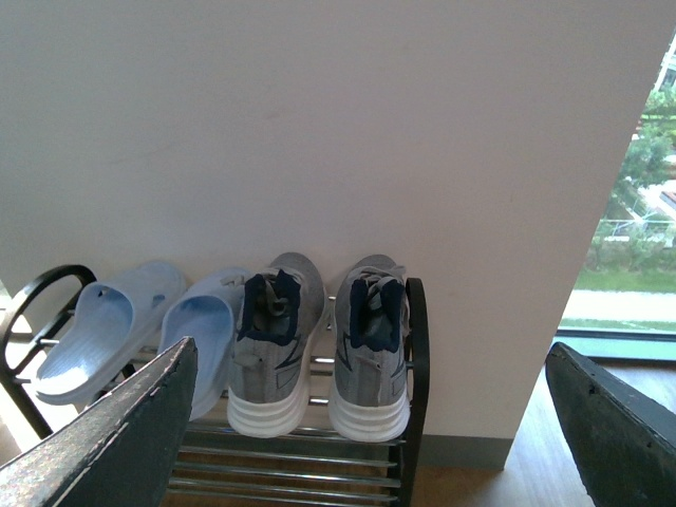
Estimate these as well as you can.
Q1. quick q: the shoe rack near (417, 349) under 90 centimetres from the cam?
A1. Yes.

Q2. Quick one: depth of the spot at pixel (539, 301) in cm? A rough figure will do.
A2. 62

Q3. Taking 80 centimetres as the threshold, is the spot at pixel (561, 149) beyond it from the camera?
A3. No.

